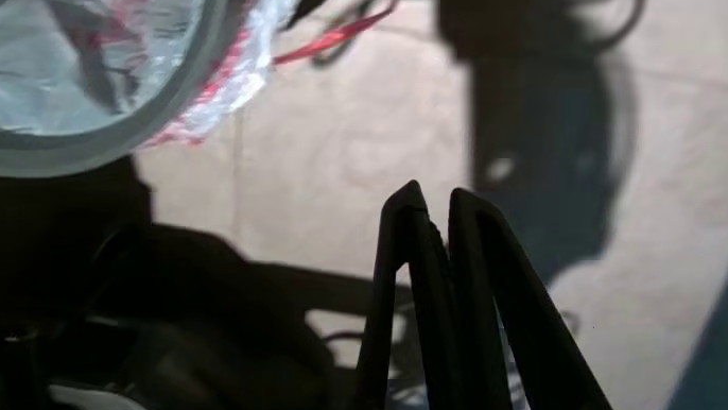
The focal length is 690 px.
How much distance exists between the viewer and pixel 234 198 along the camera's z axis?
0.667 metres

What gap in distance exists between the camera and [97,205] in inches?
27.07

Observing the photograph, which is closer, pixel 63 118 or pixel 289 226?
pixel 63 118

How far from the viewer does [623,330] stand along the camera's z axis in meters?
0.678

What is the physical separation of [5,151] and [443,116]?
0.357 m

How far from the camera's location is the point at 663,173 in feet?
1.974

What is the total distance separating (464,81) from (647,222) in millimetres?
219

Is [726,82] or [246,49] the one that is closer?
[246,49]

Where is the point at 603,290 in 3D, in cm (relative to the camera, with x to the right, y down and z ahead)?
(23.6, 8.5, 66.2)

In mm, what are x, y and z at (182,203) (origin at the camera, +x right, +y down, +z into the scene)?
(-178, -1, 675)

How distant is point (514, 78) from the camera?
0.585m

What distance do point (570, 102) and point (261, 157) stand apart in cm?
28.4

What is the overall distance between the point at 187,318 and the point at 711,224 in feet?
1.681

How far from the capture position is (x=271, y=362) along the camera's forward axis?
28.26 inches

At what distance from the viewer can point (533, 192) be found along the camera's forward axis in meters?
0.628

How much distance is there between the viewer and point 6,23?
0.368m

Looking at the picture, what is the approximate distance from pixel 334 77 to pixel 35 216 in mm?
345

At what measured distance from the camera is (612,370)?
701 millimetres

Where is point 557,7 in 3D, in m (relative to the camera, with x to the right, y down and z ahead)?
(0.157, -0.159, 0.554)

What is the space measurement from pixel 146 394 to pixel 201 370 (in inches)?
3.17
